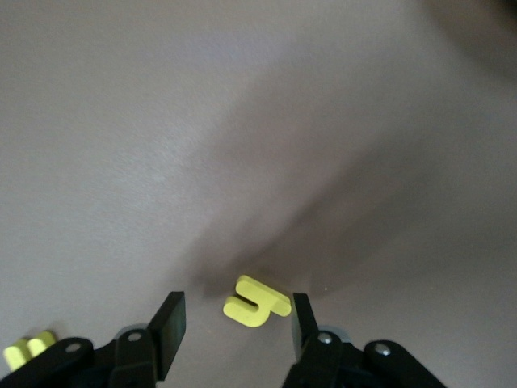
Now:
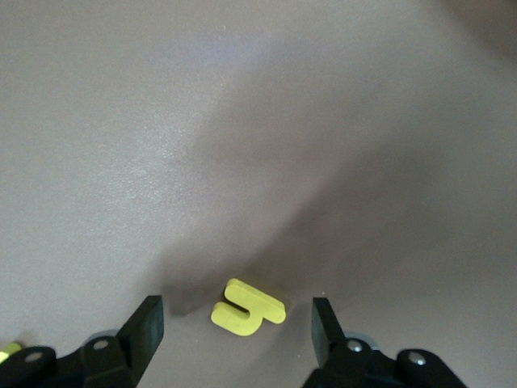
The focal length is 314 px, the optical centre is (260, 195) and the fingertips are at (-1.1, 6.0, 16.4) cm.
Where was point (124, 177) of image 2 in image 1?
[145, 182]
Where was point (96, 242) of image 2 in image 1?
[119, 241]
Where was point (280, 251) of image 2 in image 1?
[286, 250]
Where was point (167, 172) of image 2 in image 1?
[184, 179]
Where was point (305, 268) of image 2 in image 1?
[309, 266]
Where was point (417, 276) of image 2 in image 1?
[411, 273]
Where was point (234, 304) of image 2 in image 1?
[244, 298]
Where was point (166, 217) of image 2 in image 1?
[183, 219]
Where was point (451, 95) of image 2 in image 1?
[444, 107]
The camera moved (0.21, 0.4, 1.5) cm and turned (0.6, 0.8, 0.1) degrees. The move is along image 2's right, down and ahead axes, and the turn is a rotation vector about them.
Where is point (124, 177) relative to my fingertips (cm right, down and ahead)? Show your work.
Same point in image 1: (145, 182)
Lens distortion: small
With the camera's turn undone = (145, 182) rotated by (-0.6, -0.8, -0.1) degrees = (140, 185)
Shift in x = 140 - 124 = 16 px
Pixels from centre = 140 - 260 = -120 px
Depth = (focal length * move right - pixels from centre * move ahead) / shift = (314 * 0.21 - (-120) * 1.5) / 16 = (65.94 - (-180)) / 16 = 245.94 / 16 = 15.4 cm
Right of the camera = (x - centre x) * depth / focal length = (124 - 260) * 15.4 / 314 = -6.7 cm
Down from the camera = (y - centre y) * depth / focal length = (177 - 195) * 15.4 / 314 = -0.9 cm
From the fingertips = (right, down, depth) - fingertips = (-6.7, -0.9, 15.4) - (-1.1, 6.0, 16.4) = (-5.6, -6.9, -1.0) cm
Between the fingers? no
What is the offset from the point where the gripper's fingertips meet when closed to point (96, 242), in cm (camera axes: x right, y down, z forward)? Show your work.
Same point in image 1: (119, 241)
Lens distortion: small
With the camera's turn undone = (119, 241) rotated by (-0.6, -0.8, -0.1) degrees = (114, 245)
Shift in x = 114 - 96 = 18 px
Pixels from centre = 114 - 260 = -146 px
Depth = (focal length * move right - pixels from centre * move ahead) / shift = (314 * 0.21 - (-146) * 1.5) / 18 = (65.94 - (-219)) / 18 = 284.94 / 18 = 15.8 cm
Right of the camera = (x - centre x) * depth / focal length = (96 - 260) * 15.8 / 314 = -8.3 cm
Down from the camera = (y - centre y) * depth / focal length = (242 - 195) * 15.8 / 314 = 2.4 cm
From the fingertips = (right, down, depth) - fingertips = (-8.3, 2.4, 15.8) - (-1.1, 6.0, 16.4) = (-7.2, -3.6, -0.6) cm
Between the fingers? no
